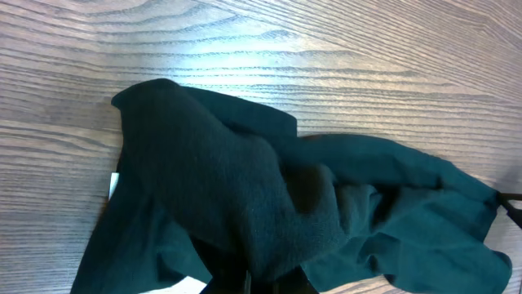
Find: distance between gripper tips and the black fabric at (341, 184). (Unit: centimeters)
23.5 cm
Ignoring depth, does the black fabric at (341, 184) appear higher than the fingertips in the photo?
yes
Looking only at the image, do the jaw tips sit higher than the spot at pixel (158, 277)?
yes
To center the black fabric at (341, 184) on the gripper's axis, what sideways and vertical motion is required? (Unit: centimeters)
9.4 cm right and 10.3 cm down
